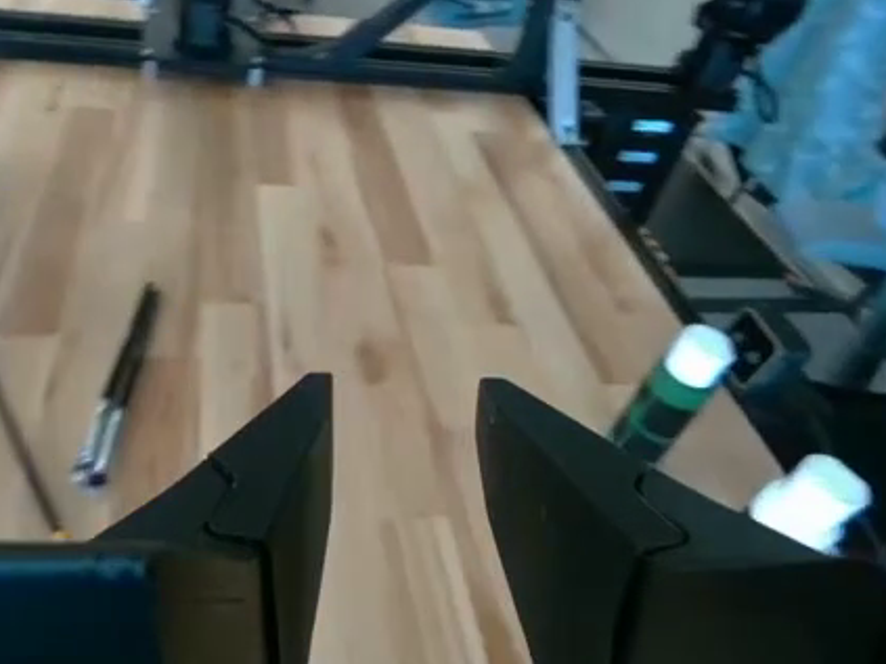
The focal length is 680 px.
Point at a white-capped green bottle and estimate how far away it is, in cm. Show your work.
Position in the image: (671, 388)
Edge pixels: (649, 373), (698, 408)
Size in the image = √((698 − 649)² + (408 − 373)²) = 60 px
True size ≈ 3.1 cm
Depth = focal length × true size / size in the image = 680 × 3.1 / 60 = 35.1 cm
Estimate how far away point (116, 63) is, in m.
0.691
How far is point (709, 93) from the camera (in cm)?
81.2
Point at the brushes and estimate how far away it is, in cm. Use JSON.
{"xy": [105, 405], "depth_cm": 38.2}
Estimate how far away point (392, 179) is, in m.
0.610
